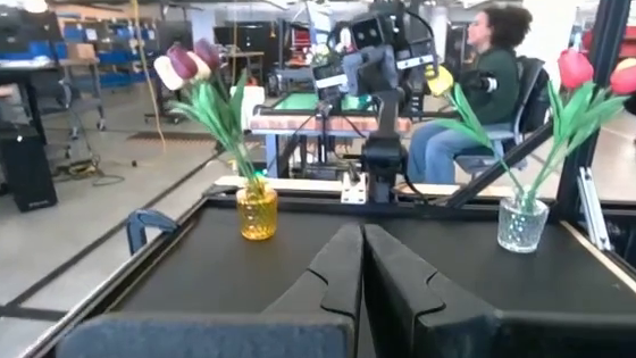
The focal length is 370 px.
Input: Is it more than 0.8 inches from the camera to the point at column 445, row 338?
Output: yes
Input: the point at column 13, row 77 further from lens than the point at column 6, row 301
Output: yes
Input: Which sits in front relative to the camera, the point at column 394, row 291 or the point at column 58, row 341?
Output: the point at column 394, row 291
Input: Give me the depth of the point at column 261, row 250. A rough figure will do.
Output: 24 inches
